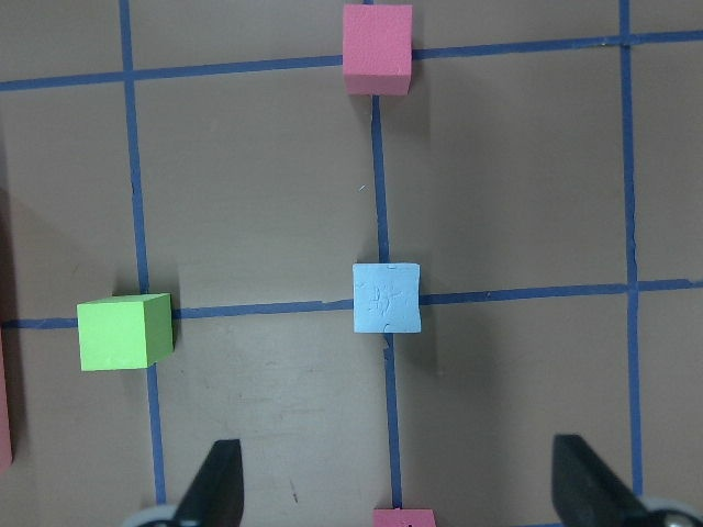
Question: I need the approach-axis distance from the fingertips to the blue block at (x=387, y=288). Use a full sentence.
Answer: The forward offset of the blue block at (x=387, y=288) from the gripper's fingertips along the gripper's pointing direction is 288mm.

